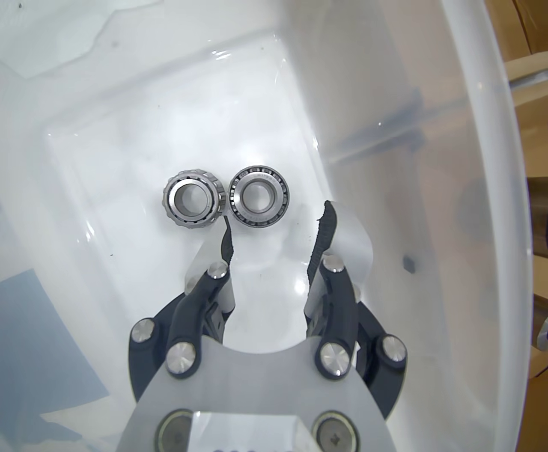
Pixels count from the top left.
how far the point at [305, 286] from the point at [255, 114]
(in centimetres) 12.6 centimetres
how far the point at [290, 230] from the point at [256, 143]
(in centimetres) 6.3 centimetres
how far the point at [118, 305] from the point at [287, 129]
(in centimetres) 17.3 centimetres
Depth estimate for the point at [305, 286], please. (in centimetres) 15.2 centimetres
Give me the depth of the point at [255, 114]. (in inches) 5.2 inches
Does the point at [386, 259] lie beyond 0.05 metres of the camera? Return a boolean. True
